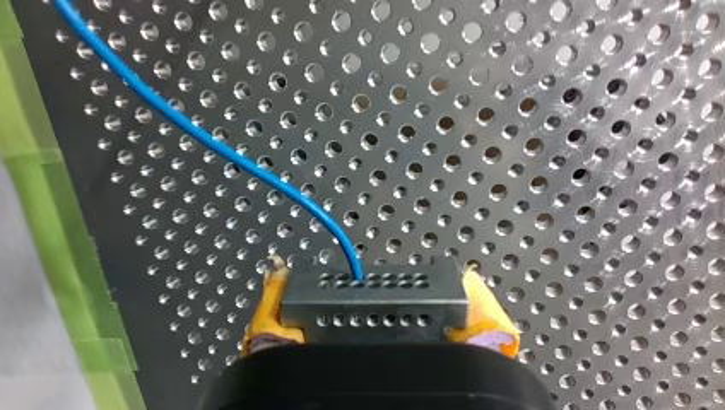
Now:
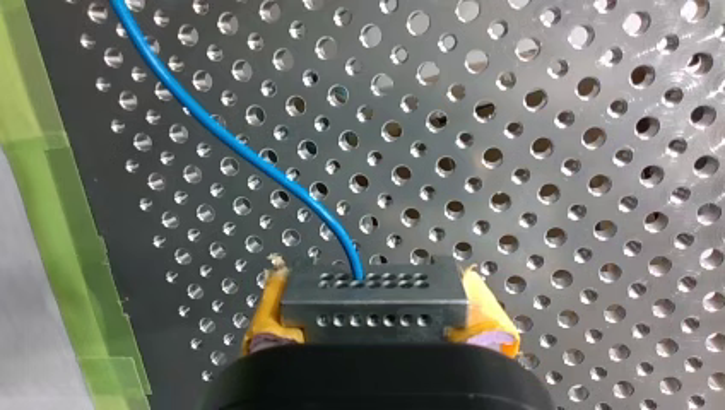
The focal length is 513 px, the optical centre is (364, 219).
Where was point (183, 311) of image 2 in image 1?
[164, 299]
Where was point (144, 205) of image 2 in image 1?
[129, 210]
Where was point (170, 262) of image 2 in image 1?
[151, 257]
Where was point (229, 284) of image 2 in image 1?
[203, 275]
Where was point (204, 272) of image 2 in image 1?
[180, 266]
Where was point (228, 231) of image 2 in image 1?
[200, 231]
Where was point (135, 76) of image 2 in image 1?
[119, 102]
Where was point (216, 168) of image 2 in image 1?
[188, 178]
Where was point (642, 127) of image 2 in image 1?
[528, 146]
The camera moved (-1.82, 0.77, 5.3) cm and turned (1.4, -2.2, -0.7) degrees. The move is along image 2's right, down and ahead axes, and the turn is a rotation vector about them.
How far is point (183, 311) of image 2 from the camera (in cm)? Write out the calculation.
Same point in image 1: (164, 299)
Lens distortion: small
With the camera's turn undone = (164, 299) rotated by (-1.4, 2.2, 0.7) degrees = (185, 308)
Shift in y = 308 - 311 = -3 px, too small to triangulate
Depth ≈ 27.8 cm
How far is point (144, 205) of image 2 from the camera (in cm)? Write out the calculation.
Same point in image 1: (129, 210)
Lens distortion: small
With the camera's turn undone = (129, 210) rotated by (-1.4, 2.2, 0.7) degrees = (153, 220)
Shift in y = 220 - 205 = 15 px
Pixels from centre = 220 - 219 = 1 px
Depth = (focal length × move down - pixels from centre × move ahead) / shift = (513 × 0.77 - 1 × 5.3) / 15 = (395.01 - 5.3) / 15 = 389.71 / 15 = 26.0 cm
